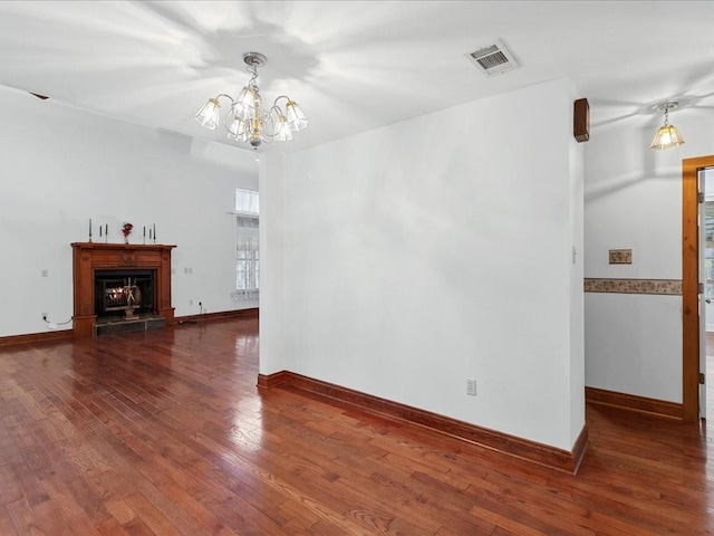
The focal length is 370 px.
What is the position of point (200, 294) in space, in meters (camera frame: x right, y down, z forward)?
(-3.53, 0.59, 8.26)

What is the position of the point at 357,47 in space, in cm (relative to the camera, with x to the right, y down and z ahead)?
(0, -119, 197)

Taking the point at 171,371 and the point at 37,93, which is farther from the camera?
the point at 171,371

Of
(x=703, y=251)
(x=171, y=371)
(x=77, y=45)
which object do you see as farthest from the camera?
(x=171, y=371)

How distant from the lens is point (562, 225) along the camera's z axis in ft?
7.51

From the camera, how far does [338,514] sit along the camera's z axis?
1.91 meters

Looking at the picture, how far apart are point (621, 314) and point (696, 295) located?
54 cm

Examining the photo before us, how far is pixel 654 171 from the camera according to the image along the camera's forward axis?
3195mm

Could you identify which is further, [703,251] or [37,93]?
[703,251]

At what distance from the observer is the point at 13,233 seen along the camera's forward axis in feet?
19.0

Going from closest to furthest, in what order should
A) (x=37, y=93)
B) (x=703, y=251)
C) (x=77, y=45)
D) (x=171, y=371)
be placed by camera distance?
(x=77, y=45)
(x=37, y=93)
(x=703, y=251)
(x=171, y=371)

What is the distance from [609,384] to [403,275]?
2228 mm

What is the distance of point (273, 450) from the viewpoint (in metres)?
2.54

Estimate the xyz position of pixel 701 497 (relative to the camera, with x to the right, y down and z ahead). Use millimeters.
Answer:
(1926, 1283, 2051)

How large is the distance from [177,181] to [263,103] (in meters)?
6.01

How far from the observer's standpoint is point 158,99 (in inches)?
104

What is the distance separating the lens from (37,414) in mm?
3072

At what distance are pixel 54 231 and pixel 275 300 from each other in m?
4.92

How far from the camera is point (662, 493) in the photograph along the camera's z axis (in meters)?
2.08

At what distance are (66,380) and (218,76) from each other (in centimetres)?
373

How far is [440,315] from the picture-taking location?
282cm

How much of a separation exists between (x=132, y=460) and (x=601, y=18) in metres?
3.64
